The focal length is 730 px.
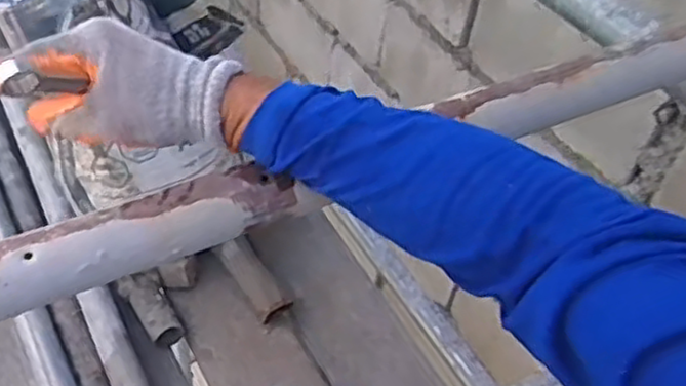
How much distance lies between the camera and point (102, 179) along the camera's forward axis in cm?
97.0

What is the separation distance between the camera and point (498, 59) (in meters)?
1.314

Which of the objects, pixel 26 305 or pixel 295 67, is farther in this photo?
pixel 295 67

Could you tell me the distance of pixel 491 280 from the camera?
0.434 meters

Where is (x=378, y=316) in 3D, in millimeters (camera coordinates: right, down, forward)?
(52, 189, 1119)

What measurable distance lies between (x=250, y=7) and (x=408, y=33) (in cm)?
73.2

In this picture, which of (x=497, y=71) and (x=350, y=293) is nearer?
(x=350, y=293)

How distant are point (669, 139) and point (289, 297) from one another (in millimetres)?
586

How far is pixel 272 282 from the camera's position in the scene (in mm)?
1074

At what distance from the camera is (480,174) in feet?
1.367

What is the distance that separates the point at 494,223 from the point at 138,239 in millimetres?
216

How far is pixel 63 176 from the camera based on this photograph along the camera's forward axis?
40.03 inches

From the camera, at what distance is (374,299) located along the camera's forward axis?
3.711ft

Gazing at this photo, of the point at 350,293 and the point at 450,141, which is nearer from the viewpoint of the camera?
the point at 450,141

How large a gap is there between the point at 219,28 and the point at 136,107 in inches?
24.26

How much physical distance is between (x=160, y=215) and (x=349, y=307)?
2.287 ft

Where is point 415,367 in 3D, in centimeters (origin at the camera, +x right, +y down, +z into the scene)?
(10.4, 25.4, 107.4)

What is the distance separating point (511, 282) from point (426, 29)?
1.092 metres

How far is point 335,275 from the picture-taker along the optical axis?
3.747 feet

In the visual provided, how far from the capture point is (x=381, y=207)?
1.465 ft

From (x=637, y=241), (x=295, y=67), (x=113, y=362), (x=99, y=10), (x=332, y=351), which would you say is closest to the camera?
(x=637, y=241)

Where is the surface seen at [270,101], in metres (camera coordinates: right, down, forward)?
(-0.048, -0.059, 0.478)

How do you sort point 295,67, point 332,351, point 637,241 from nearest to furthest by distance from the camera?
point 637,241 < point 332,351 < point 295,67
